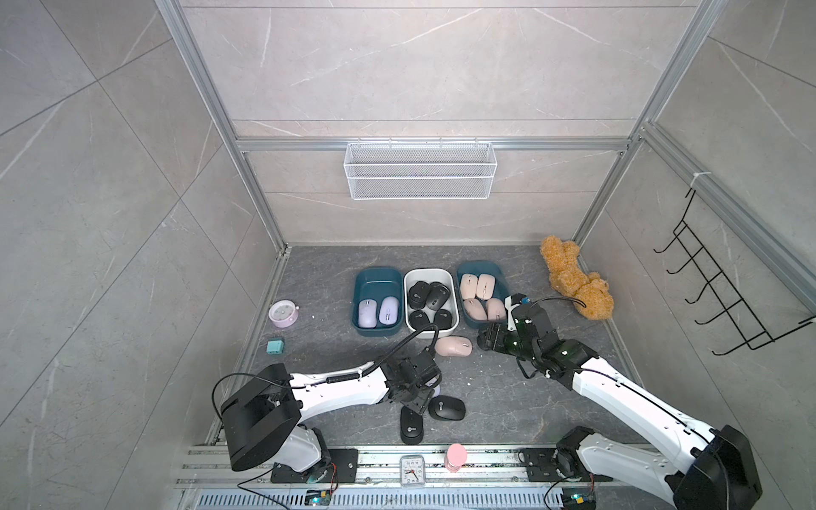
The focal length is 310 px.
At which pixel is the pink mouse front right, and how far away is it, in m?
(472, 307), 1.004 m
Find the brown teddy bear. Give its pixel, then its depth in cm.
(592, 295), 96.4 cm
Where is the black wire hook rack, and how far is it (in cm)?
(757, 335), 58.8 cm
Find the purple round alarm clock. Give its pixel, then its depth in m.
(284, 313), 1.004 m
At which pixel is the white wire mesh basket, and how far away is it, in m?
(375, 174), 0.902 m
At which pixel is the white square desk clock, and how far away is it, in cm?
(413, 468), 73.3 cm
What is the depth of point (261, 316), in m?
1.073
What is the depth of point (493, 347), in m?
0.715
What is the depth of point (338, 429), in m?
0.809
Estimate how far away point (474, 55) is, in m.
0.770
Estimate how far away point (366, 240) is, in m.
1.269
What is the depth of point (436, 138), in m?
0.928
